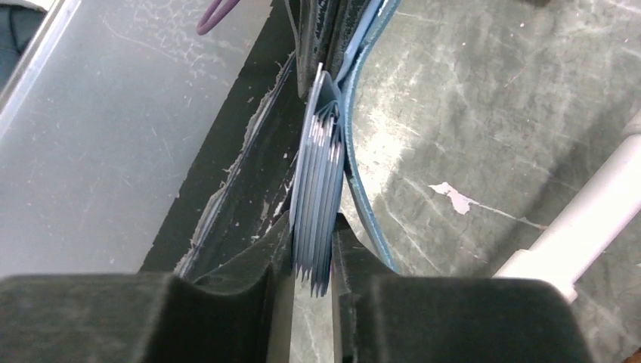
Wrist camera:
I want to know how far the spot at pixel (91, 153) is from the camera. [centimetres] Return JSON.
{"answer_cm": 41}

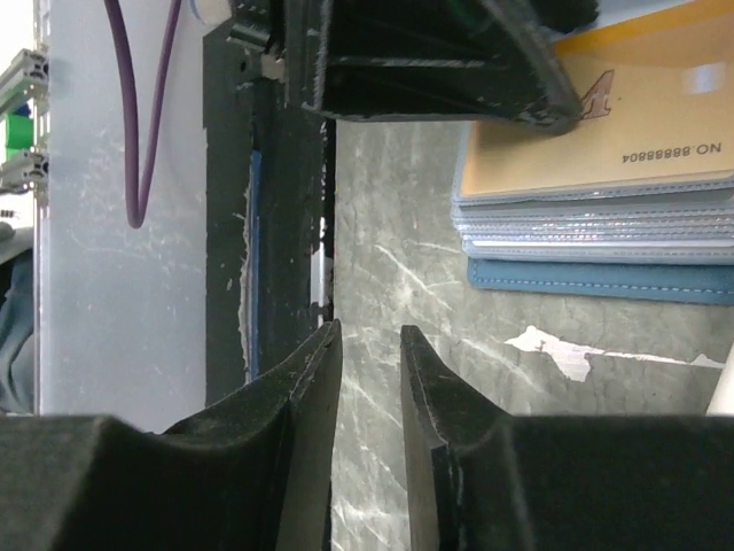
I want to know how far the spot at pixel (497, 121) is from the camera. [centimetres] Return JSON.
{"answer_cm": 16}

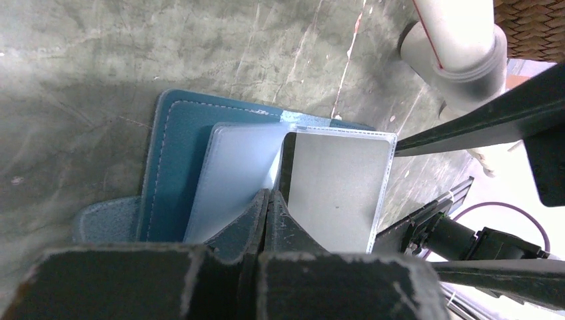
I want to know how far the spot at pixel (100, 168) is from the camera. [centimetres] Return JSON.
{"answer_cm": 9}

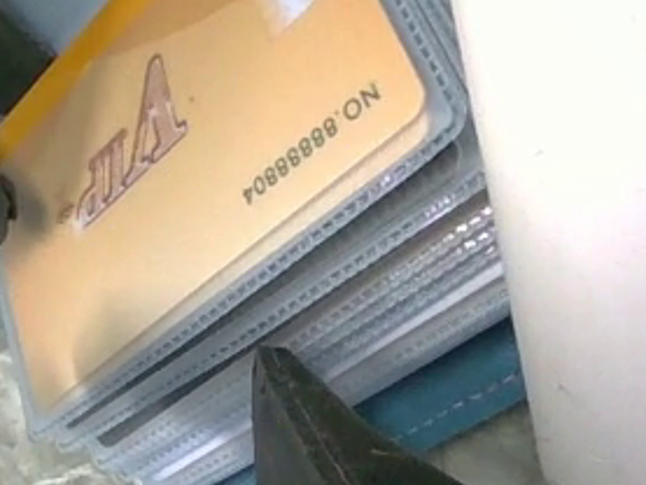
I want to know how far the spot at pixel (437, 66) is from the camera. [centimetres] Return JSON.
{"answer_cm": 12}

